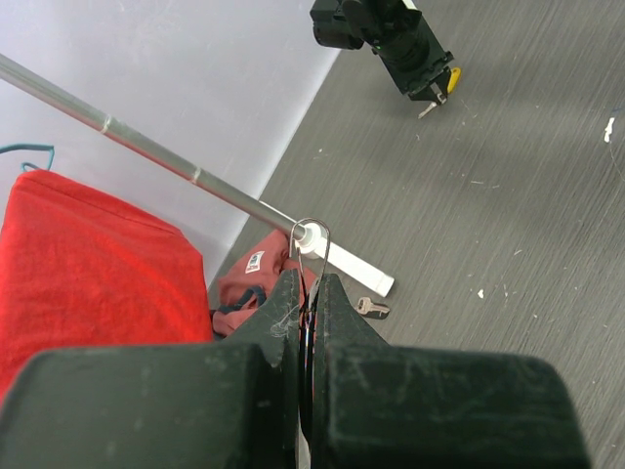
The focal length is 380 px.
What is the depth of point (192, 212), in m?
0.779
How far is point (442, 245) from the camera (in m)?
0.512
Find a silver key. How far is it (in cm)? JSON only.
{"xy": [369, 310], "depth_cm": 54.4}
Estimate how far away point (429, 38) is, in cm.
49.9
